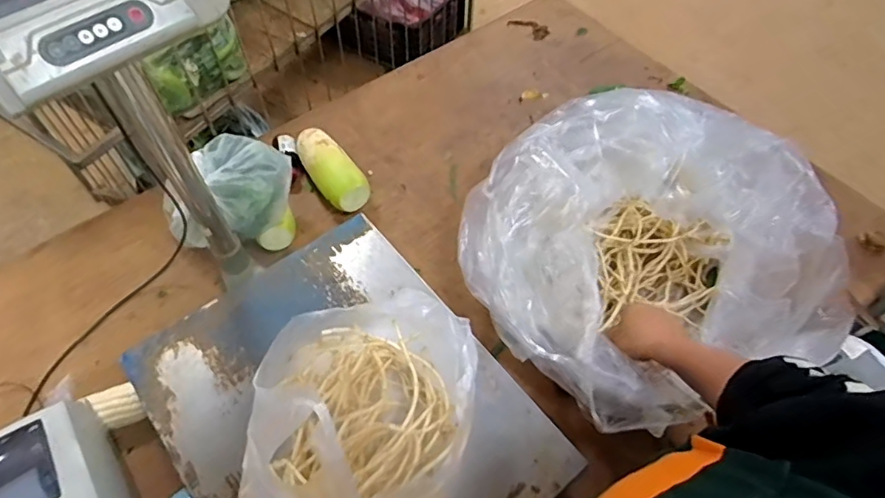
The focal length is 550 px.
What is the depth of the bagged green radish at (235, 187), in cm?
93.4
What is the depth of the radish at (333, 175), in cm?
103.3
